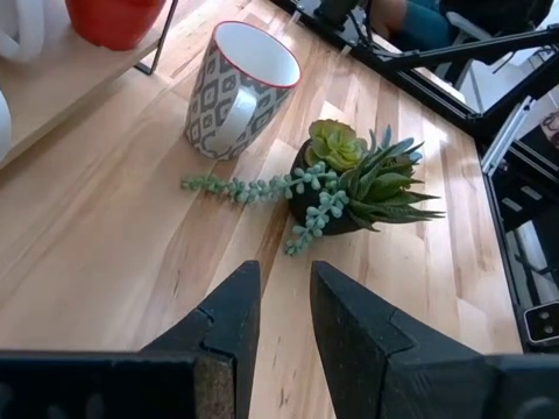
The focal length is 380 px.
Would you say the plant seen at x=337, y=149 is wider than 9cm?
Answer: no
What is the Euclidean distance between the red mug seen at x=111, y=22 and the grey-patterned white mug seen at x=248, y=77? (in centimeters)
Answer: Roughly 12.7cm.
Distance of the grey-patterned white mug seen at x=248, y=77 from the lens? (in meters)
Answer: I'd estimate 0.291m.
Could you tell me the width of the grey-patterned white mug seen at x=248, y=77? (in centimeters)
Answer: Just about 7.5cm.
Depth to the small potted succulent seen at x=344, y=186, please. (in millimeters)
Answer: About 322mm from the camera.
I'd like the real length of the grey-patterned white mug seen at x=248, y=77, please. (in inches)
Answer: Around 4.8in, longest side.
